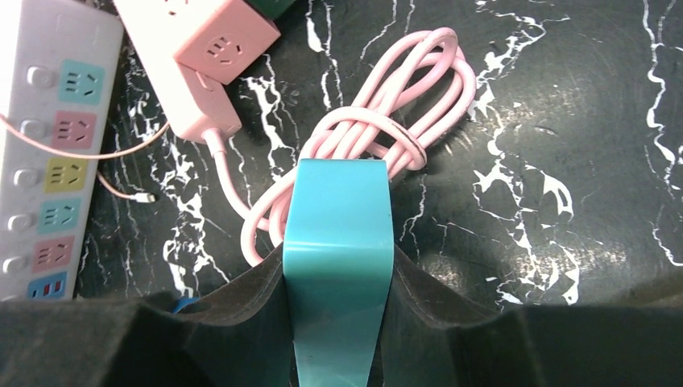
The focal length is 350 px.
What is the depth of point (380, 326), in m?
0.12
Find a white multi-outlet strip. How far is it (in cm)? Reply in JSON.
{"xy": [60, 36], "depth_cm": 27.5}
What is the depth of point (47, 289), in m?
0.34
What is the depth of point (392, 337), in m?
0.10
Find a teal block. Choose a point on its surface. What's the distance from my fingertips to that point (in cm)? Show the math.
Where the fingertips would meet: pixel (337, 242), depth ~ 14.9 cm
Teal block: pixel (337, 265), depth ~ 10.1 cm
Forward = object depth - fingertip depth = 10.1 - 14.9 = -4.8 cm
Right of the fingertips ~ 0.1 cm
Down from the fingertips ~ 0.1 cm
Distance = sqrt(forward**2 + right**2 + down**2) = sqrt((-4.8)**2 + 0.1**2 + 0.1**2) = 4.8 cm
